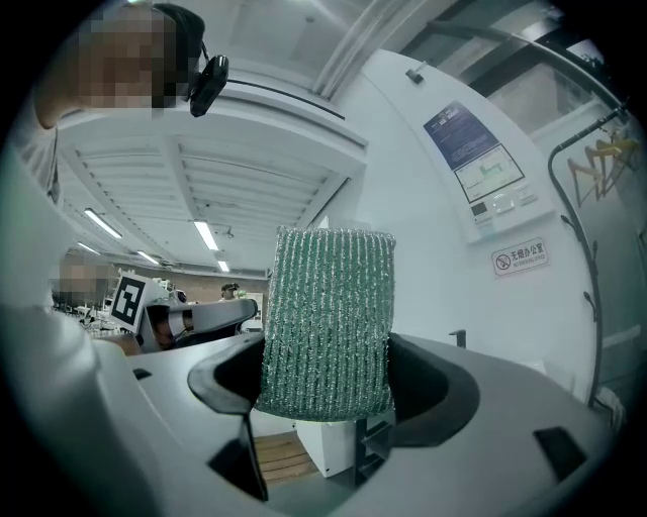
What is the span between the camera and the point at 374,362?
0.09 m

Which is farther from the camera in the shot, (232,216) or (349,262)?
(232,216)

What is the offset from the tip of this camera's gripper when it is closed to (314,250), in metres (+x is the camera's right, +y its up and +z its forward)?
(-0.001, 0.059, 0.002)

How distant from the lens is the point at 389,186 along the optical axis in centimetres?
106.2

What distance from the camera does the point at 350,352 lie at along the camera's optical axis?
93 mm

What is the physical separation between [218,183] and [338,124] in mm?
1631

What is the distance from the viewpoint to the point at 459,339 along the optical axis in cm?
46.1

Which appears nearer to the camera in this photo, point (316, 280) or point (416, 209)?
point (316, 280)

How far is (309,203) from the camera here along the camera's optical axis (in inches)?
88.71

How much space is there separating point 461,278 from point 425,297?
8.84 inches

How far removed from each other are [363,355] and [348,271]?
60 mm

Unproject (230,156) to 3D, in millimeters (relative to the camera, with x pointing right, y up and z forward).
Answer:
(-1045, 1136, 1332)

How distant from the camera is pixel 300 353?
9.1 cm

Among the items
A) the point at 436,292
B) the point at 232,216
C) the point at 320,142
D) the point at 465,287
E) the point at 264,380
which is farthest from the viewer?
the point at 232,216

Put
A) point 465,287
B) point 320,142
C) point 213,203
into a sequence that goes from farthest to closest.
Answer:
point 213,203 → point 320,142 → point 465,287

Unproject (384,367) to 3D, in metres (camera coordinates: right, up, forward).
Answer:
(0.041, -0.076, 0.089)

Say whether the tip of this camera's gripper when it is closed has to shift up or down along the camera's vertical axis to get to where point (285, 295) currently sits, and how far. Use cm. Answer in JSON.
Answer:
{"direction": "up", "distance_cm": 2.8}

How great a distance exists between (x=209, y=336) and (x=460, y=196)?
100.2 cm

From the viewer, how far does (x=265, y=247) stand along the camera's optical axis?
3.65 metres

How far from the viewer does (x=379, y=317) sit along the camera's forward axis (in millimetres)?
98

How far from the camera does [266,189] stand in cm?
190.7

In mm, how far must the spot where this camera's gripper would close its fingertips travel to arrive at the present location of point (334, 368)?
29

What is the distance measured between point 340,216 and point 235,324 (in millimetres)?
1630

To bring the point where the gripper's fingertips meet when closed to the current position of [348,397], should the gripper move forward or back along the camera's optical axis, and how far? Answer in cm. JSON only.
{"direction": "back", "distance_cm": 2.5}

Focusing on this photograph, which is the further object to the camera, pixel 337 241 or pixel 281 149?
pixel 281 149

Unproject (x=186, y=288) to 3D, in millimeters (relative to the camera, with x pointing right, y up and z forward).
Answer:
(-4879, -1030, 4197)

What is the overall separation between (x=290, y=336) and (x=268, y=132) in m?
1.46
